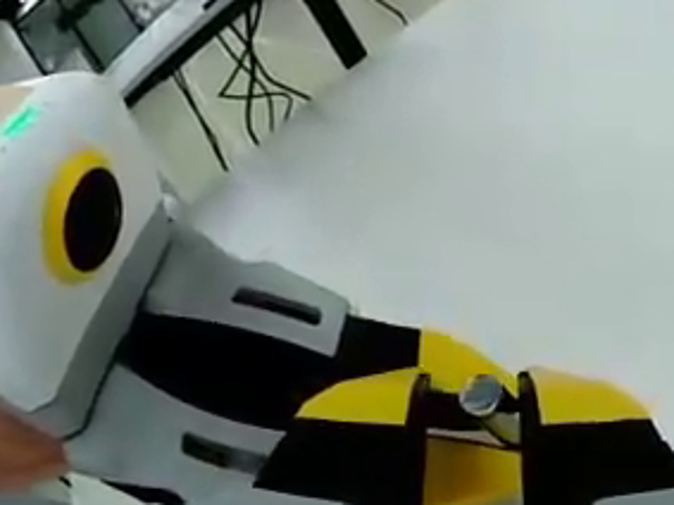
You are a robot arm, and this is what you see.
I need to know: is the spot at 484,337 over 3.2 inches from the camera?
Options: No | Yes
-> Yes
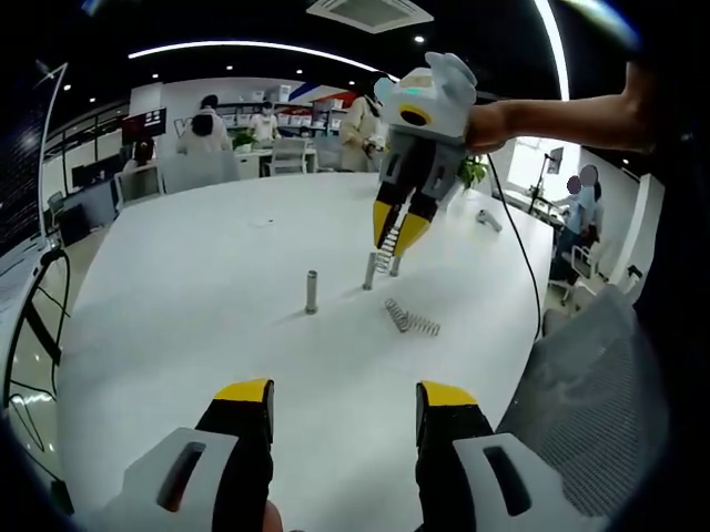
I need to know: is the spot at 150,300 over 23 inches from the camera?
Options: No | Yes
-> No
